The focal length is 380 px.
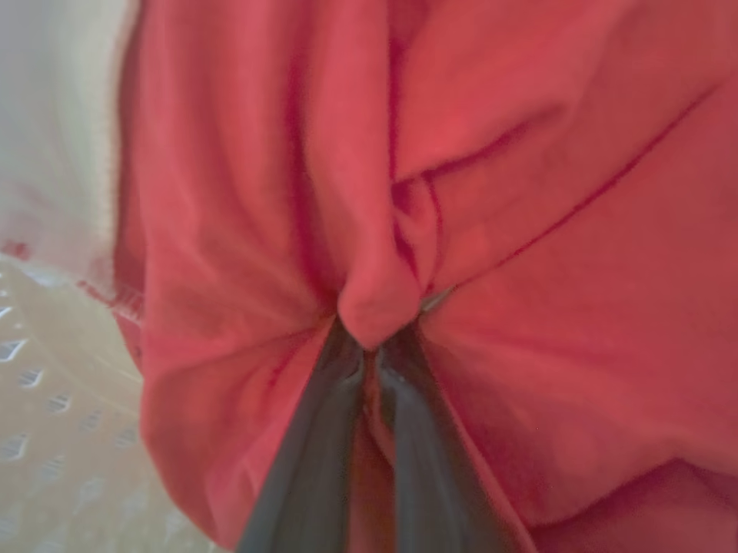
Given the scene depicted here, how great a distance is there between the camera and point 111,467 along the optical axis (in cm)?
13.0

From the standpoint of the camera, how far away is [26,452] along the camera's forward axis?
0.115 m

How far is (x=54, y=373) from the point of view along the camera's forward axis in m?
0.123

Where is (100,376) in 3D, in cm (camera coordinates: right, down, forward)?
(-9.1, 3.4, 13.0)

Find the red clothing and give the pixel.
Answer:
[509,231]

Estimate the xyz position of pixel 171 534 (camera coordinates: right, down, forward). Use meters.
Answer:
(-0.065, 0.086, 0.127)

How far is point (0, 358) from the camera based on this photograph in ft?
0.358

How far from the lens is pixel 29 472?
0.373 feet

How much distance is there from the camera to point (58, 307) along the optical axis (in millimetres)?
117

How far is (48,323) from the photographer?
11.7cm

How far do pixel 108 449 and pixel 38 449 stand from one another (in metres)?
0.020

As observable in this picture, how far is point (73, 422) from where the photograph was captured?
5.01 inches

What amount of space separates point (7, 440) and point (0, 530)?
24 mm
